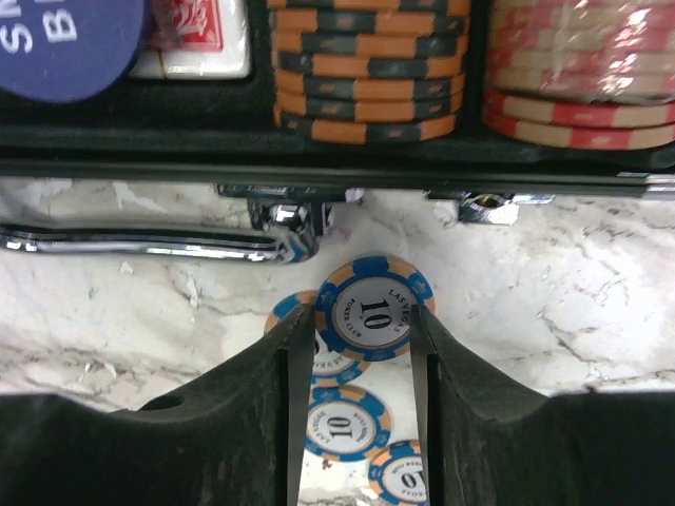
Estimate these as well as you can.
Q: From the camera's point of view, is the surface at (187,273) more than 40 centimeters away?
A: no
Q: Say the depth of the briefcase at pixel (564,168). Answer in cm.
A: about 9.1 centimeters
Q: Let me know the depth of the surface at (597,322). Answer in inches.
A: about 5.7 inches
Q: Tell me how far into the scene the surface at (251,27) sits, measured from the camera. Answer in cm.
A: about 9.9 centimeters
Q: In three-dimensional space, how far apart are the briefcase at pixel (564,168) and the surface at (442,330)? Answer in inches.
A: about 1.9 inches
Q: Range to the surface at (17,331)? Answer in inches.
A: about 7.3 inches
